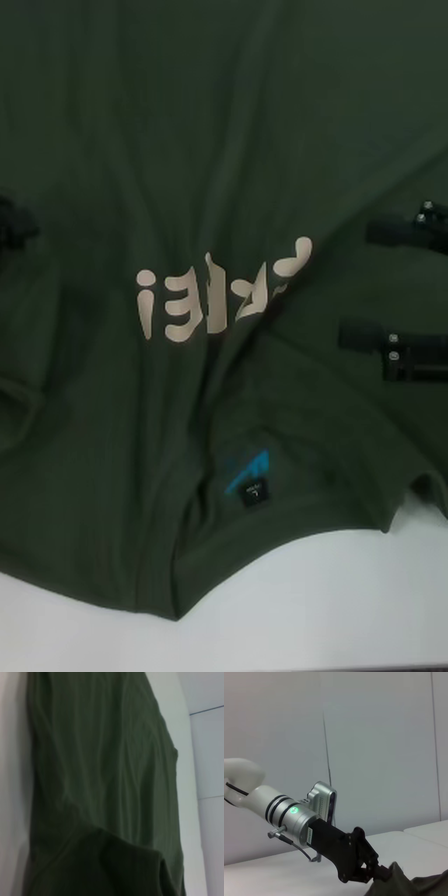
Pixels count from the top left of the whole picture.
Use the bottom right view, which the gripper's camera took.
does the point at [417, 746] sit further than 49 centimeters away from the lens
Yes
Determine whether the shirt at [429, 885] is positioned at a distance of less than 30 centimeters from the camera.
No
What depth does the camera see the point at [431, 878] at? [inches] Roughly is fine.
Approx. 21 inches
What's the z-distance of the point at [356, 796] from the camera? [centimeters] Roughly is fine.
Approx. 96 centimeters
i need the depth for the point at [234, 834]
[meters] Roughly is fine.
Approx. 0.82 meters
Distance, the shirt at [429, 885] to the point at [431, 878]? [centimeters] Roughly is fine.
Approx. 3 centimeters
